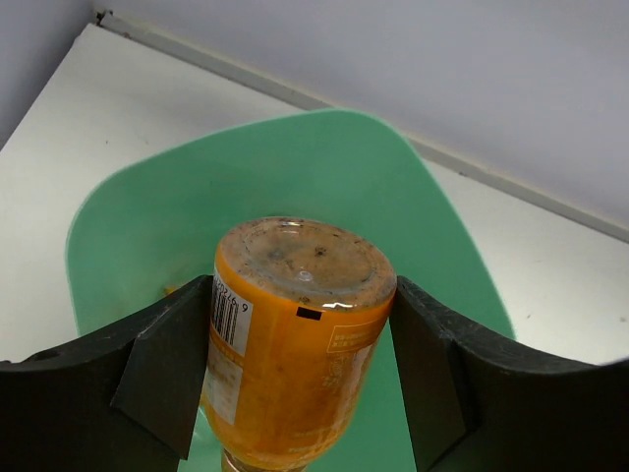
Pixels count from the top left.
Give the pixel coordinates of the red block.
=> I can't answer that: there isn't a red block in the photo.
At which pixel can you see the orange bottle, and how far away, in meters?
=> (295, 324), 0.11m
the depth at the point at (454, 100)?
=> Approximately 0.50m.
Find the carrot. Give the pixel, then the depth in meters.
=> I can't spot any carrot.
